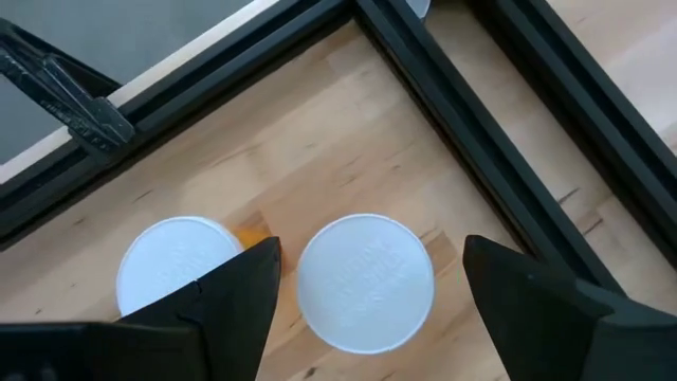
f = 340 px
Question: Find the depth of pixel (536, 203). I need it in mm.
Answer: 159 mm

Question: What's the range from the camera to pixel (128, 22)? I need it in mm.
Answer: 216 mm

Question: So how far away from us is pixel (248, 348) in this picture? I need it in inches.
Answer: 3 in

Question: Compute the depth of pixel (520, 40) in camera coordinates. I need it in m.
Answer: 0.17 m

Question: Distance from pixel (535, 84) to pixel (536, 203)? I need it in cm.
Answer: 7 cm

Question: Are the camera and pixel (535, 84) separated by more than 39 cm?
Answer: nope

